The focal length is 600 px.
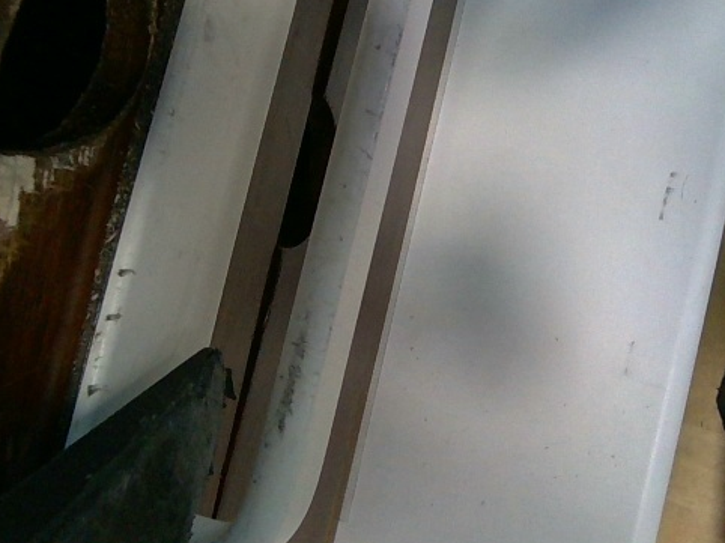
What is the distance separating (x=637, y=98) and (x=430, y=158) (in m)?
0.091

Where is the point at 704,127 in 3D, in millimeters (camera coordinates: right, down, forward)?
(137, -58, 229)

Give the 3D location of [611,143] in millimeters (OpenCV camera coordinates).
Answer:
(104, -53, 242)

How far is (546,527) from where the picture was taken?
24.5 centimetres

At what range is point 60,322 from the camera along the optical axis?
3.39 inches

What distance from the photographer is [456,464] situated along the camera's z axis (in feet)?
0.849

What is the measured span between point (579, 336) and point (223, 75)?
193 millimetres

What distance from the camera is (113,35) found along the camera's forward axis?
9.0 centimetres

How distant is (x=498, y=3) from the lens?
265 mm

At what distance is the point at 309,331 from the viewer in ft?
0.306

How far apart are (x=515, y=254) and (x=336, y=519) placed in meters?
0.141

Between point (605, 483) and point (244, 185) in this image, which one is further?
point (605, 483)

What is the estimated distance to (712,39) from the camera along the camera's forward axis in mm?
232

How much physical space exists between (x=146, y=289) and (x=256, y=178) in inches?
1.47

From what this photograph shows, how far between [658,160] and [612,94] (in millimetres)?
34

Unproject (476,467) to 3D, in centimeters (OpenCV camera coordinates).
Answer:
(4.9, 8.4, 25.6)

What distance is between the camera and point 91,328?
0.294 ft

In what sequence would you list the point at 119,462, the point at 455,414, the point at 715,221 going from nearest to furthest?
the point at 119,462
the point at 715,221
the point at 455,414

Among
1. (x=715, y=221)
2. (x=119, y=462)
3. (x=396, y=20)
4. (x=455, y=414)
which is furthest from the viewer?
(x=455, y=414)

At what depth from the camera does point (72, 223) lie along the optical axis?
0.280ft

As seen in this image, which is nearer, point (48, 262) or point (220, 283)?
point (48, 262)

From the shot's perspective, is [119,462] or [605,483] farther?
[605,483]

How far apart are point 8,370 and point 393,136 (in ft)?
0.213
